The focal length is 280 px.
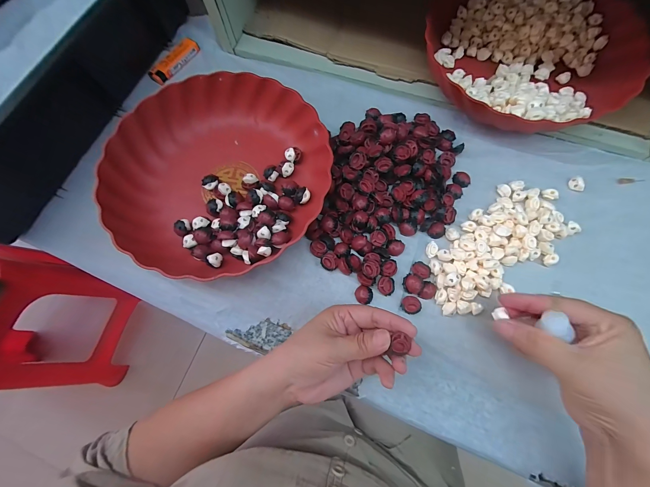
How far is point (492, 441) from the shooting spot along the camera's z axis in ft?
0.847

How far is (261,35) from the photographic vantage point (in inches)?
15.77

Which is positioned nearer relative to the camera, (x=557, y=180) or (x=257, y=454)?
(x=257, y=454)

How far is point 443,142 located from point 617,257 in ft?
0.739

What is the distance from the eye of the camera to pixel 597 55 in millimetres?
354

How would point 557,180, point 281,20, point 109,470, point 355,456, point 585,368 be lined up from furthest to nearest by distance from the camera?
point 281,20, point 557,180, point 355,456, point 109,470, point 585,368

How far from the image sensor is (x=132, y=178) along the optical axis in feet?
1.065

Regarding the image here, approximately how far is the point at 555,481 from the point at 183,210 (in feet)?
1.540

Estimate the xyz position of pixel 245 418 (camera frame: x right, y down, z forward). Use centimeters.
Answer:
(-7.3, 16.0, 25.5)

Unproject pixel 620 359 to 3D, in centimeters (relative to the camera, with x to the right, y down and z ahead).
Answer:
(20.0, 7.9, 18.9)

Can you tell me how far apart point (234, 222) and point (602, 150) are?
451mm

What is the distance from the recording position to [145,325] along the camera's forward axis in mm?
1007

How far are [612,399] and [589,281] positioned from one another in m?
0.158

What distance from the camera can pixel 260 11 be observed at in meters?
0.413

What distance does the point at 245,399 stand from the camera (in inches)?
9.99

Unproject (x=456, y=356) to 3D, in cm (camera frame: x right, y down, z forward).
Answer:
(13.3, 11.4, 28.1)

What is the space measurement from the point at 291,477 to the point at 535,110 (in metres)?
0.409

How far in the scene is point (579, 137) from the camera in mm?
347

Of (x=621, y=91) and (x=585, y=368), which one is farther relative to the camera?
(x=621, y=91)

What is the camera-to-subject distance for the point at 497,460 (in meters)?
0.253

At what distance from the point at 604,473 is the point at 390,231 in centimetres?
24.5

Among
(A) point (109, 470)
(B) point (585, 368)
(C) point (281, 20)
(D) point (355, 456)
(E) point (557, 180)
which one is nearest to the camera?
(B) point (585, 368)
